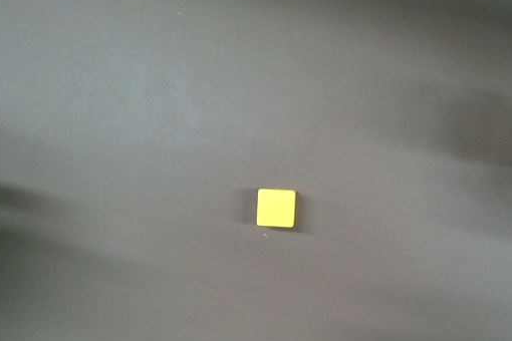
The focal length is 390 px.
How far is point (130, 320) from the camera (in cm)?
59.0
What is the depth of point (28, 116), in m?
0.557
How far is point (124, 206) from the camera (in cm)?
57.0
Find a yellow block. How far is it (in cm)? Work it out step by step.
Location: (276, 204)
Edges: (257, 207), (294, 209)
Apparent span = √((294 − 257)² + (209 − 207)²) = 37 px
Real span ≈ 5.0 cm
Depth = focal length × real span / apparent span = 390 × 5.0 / 37 = 52.7 cm
